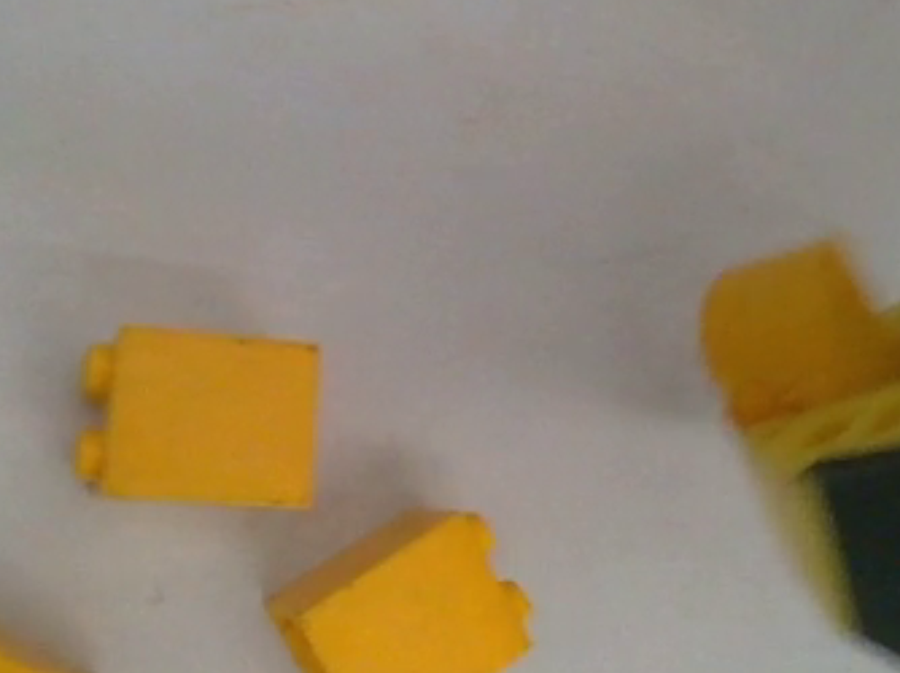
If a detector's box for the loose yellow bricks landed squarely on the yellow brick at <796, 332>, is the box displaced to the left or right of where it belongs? Right
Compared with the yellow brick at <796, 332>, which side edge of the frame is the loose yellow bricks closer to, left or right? Left
